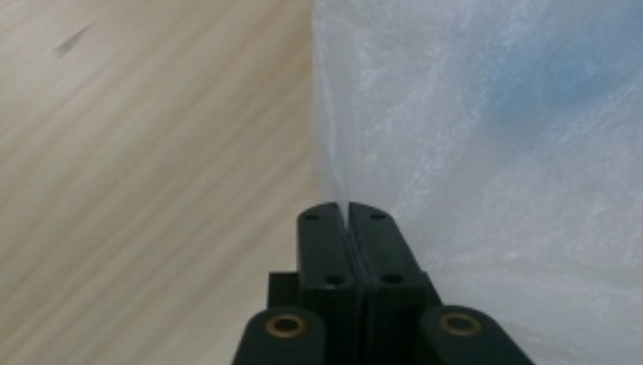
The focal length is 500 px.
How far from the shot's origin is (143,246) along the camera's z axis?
5.48 inches

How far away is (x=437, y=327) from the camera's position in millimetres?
71

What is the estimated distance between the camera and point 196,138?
15.5cm

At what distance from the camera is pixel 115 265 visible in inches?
5.39

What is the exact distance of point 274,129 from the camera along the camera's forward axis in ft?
0.512

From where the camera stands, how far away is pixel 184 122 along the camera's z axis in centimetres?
15.7

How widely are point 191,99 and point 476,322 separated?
119 mm

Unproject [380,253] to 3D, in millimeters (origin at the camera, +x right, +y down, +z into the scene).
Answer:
(10, 13, 88)

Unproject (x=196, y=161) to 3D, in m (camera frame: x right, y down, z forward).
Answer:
(-0.038, -0.006, 0.151)

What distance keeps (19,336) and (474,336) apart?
119mm

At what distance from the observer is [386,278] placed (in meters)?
0.082

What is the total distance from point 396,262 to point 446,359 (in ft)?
0.077

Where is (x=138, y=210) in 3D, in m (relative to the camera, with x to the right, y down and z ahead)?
(-0.054, 0.008, 0.144)

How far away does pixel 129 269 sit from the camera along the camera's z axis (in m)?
0.136

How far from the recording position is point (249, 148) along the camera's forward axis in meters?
0.153

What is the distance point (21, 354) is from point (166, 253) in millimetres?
45
